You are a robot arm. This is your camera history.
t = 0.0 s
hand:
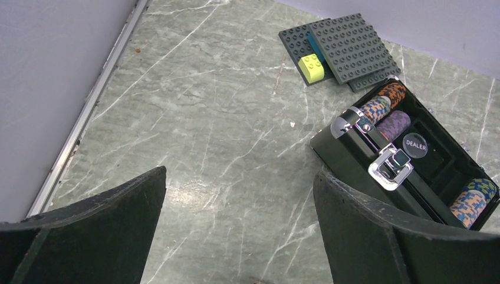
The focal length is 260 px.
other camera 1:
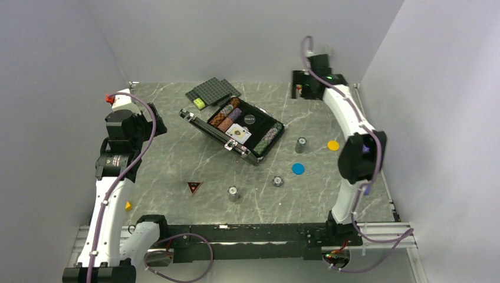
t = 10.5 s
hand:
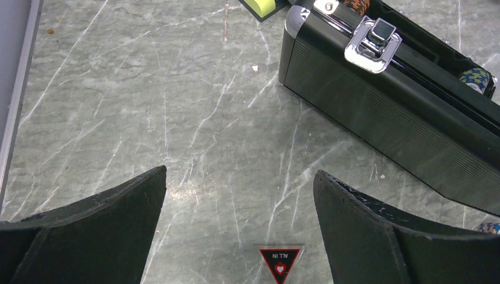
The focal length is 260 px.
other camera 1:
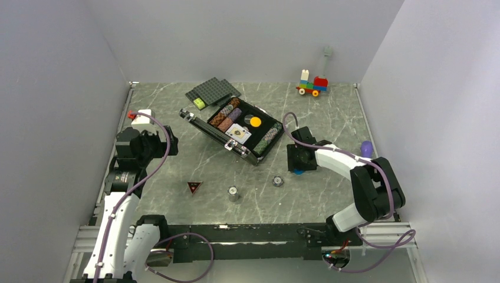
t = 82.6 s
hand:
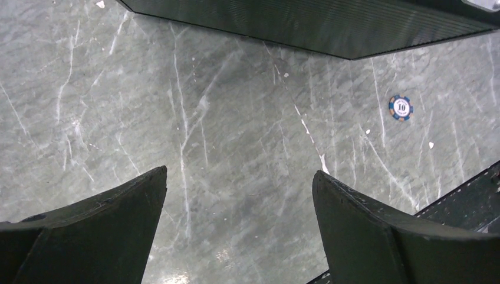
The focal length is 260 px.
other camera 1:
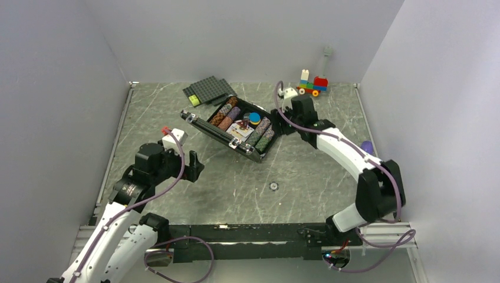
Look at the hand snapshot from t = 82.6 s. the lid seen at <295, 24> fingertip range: 0.17 m.
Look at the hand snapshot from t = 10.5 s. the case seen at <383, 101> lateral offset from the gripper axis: Right by 0.10 m.
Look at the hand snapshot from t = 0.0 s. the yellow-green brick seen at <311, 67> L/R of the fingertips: Right.
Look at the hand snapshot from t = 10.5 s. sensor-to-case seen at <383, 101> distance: 0.18 m.
